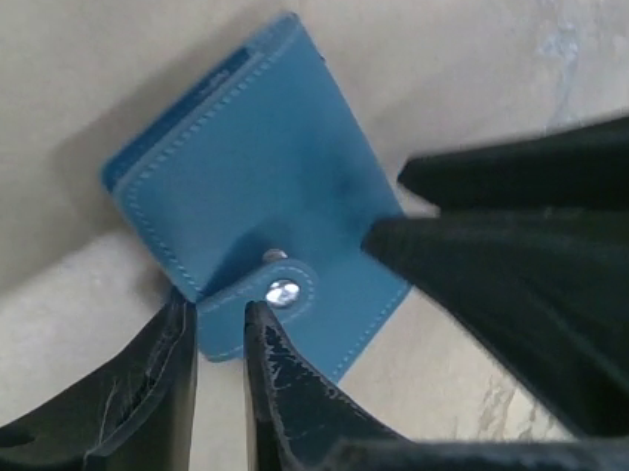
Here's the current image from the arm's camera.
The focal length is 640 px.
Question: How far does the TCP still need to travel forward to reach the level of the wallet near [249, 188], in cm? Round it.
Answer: 4 centimetres

